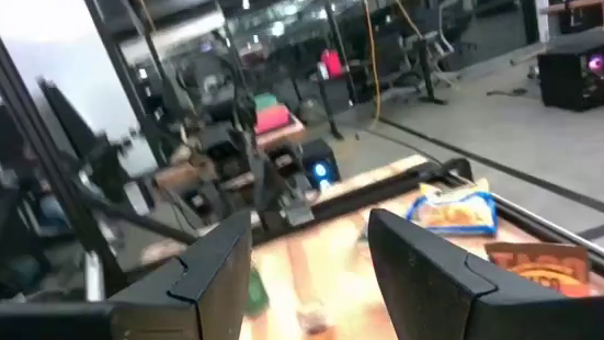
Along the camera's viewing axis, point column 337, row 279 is 0.57 m out.
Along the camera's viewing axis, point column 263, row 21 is 4.31 m out.
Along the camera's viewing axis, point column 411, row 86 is 5.14 m out.
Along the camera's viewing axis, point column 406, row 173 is 0.82 m out.
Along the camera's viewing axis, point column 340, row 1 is 4.46 m out.
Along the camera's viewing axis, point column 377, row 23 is 4.62 m out.
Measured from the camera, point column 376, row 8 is 4.57 m away.
